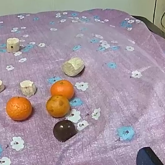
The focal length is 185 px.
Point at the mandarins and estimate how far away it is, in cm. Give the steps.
Location: (18, 108)
Endpoints: (5, 108), (33, 108)
Size in pixels = 33 - 5 = 28 px
Actual size ≈ 3.7 cm
Depth = focal length · actual size / size in pixels = 185 · 3.7 / 28 = 24.4 cm
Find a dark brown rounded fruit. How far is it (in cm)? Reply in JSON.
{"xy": [64, 130], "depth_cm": 21.2}
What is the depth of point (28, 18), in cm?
66.7
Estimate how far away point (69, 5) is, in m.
1.249
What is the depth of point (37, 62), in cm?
37.3
